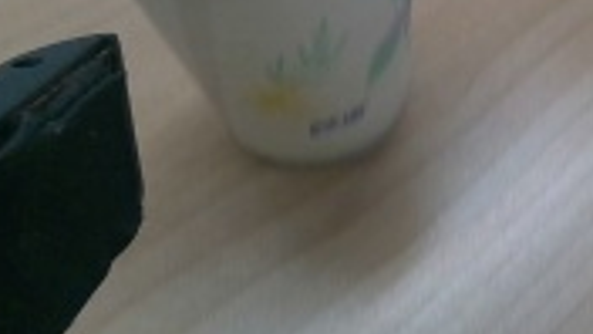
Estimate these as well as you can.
> If I drew a straight line from the point at (203, 69) to the point at (234, 52), how long would it be? Answer in cm.
approx. 1.6 cm
> What distance is the point at (288, 52) from the camera at? Answer in cm.
approx. 14.9 cm
> Compute the norm of the vector from the point at (261, 18) to the point at (288, 52). Answer in cm.
approx. 1.2 cm
> Distance from camera: which is greater, the point at (456, 136) or the point at (234, 52)?
the point at (456, 136)
